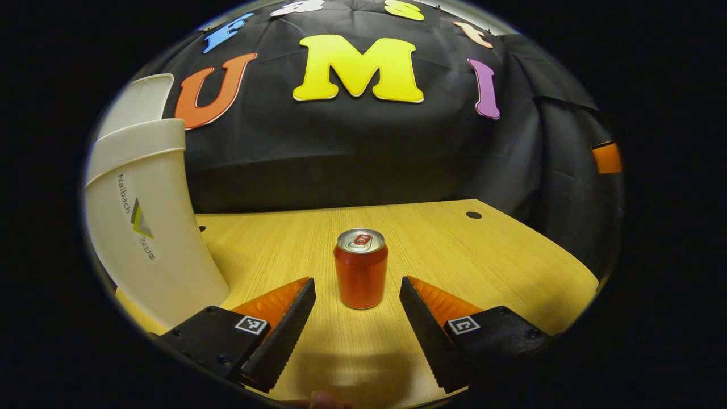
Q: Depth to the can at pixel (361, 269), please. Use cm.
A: 17.0 centimeters
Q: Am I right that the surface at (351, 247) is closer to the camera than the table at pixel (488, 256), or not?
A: yep
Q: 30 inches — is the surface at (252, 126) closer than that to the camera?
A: yep
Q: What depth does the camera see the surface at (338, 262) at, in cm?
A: 17.6 centimeters
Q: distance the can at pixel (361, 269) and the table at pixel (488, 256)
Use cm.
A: 29.4 centimeters
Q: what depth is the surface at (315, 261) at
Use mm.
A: 306 millimeters
